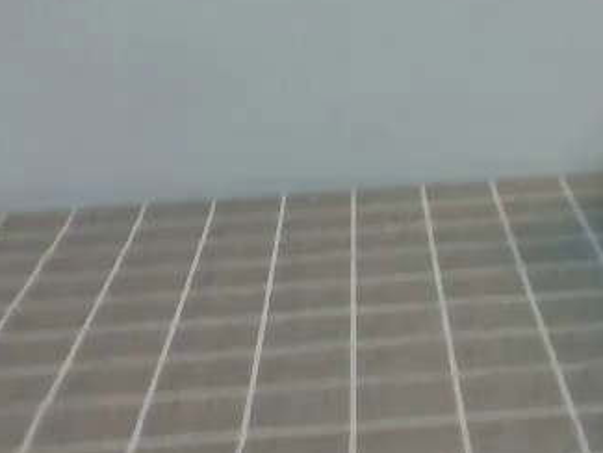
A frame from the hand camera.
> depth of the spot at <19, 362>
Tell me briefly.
Looks like 59.3 cm.
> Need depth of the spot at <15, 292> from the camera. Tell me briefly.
About 67.8 cm from the camera.
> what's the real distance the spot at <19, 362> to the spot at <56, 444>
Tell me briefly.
About 9.0 cm, straight-line.
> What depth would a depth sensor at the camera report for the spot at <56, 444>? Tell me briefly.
Around 51.4 cm.
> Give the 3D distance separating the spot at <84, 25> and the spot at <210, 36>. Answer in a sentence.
I get 8.0 cm.
